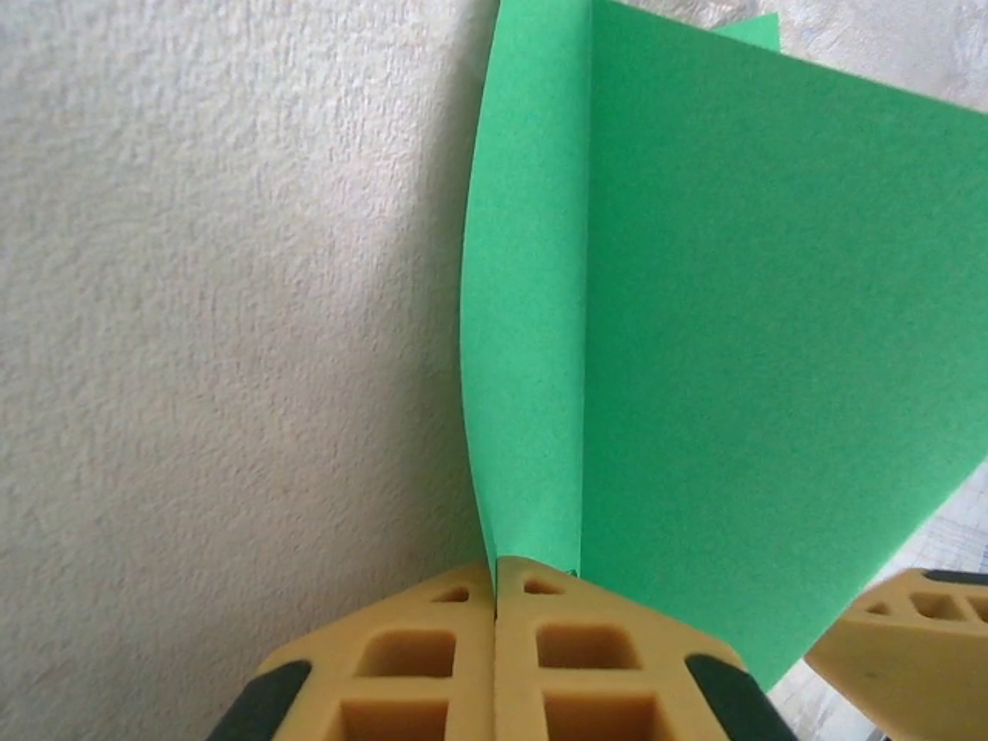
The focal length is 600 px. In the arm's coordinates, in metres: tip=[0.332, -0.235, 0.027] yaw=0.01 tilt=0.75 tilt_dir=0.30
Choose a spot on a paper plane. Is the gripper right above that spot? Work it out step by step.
Paper plane: pixel (741, 340)
Going straight down, the gripper lands at: (449, 556)
Error right in the picture ~ 0.035 m
Error up in the picture ~ 0.038 m
Picture right, in the arm's axes = (cos(yaw), sin(yaw)) = (cos(0.01), sin(0.01)) = (1.000, 0.010)
Picture up, in the arm's axes = (-sin(yaw), cos(yaw)) = (-0.010, 1.000)
Move = error right * picture right + error up * picture up = 0.035 * (1.000, 0.010) + 0.038 * (-0.010, 1.000) = (0.035, 0.038) m
New position = tip + move = (0.332, -0.235) + (0.035, 0.038) = (0.367, -0.197) m
Length of the move = sqrt(0.035**2 + 0.038**2) = 0.052 m
Lined up (within 0.02 m)? 0.052 >= 0.02, so no
